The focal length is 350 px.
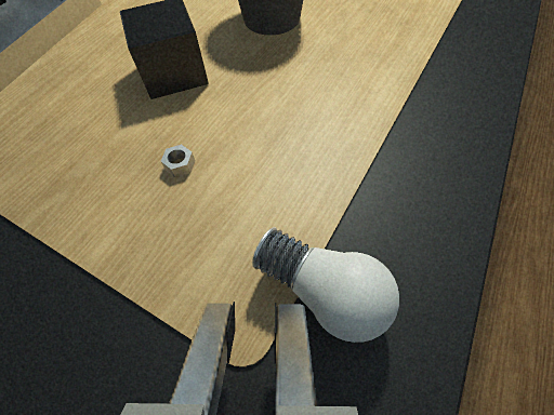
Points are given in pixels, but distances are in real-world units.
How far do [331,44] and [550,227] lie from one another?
3.584ft

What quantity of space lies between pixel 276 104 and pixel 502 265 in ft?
3.29

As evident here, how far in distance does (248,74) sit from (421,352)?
9.63 inches

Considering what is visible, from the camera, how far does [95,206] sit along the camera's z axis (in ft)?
0.78

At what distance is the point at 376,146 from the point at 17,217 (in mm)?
252

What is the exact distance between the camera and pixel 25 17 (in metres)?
0.35

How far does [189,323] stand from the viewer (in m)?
0.20

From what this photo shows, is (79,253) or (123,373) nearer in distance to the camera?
(123,373)

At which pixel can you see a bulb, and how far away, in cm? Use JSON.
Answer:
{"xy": [332, 285], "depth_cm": 16.3}

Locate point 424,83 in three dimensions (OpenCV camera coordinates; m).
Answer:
(0.122, -0.102, 0.290)

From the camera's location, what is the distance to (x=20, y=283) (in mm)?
215

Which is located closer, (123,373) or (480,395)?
(123,373)

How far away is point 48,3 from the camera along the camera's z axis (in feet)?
1.19

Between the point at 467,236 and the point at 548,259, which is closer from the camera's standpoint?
the point at 467,236

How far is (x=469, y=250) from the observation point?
21.5cm

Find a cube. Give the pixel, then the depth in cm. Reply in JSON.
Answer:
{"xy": [163, 48], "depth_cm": 25.5}

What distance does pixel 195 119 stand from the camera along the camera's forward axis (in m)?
0.28

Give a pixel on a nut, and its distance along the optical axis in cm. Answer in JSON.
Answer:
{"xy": [175, 156], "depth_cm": 25.3}

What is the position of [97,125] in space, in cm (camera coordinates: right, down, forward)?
(-14.1, -6.4, 27.6)

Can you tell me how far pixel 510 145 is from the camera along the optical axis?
25.5 cm
